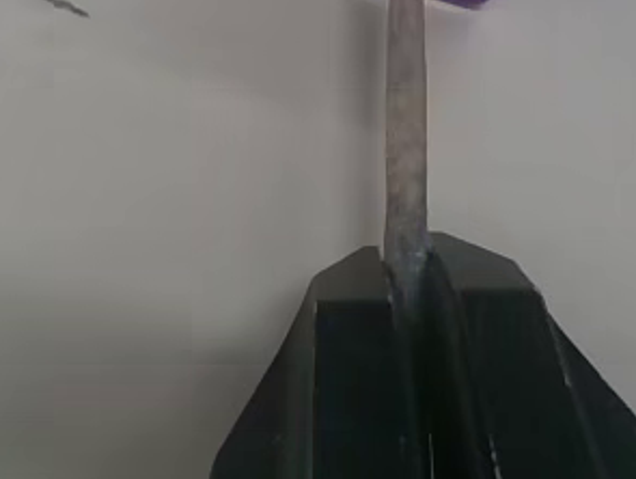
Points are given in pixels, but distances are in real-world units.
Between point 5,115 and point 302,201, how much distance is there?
1.51 inches

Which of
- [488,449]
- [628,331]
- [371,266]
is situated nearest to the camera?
[488,449]

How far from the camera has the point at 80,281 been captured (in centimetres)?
10.0

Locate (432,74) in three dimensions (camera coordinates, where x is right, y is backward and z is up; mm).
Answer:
(16, -118, 23)

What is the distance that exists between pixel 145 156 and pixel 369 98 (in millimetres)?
32

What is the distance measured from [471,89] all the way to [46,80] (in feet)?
0.187

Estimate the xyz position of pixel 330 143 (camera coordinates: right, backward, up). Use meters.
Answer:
(0.002, -0.112, 0.013)

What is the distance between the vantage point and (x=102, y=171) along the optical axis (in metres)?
0.104

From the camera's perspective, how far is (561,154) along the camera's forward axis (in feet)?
0.386

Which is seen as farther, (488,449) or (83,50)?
(83,50)

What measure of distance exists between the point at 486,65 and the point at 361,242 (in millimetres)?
33

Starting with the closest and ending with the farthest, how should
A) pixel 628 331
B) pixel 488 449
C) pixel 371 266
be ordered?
1. pixel 488 449
2. pixel 371 266
3. pixel 628 331

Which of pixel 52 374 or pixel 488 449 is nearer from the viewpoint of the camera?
pixel 488 449

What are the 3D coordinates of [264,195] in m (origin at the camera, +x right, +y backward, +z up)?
(-0.007, -0.107, 0.006)

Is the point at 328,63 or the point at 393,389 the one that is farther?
the point at 328,63

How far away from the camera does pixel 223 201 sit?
0.106m

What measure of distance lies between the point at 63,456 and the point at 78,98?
43 millimetres

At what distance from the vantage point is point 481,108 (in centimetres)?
11.7

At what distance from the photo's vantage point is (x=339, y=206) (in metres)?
0.109

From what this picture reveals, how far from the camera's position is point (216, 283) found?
10.3 cm

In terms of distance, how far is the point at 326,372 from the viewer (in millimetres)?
69

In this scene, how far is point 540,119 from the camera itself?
4.68 inches

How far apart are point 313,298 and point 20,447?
3.8 cm
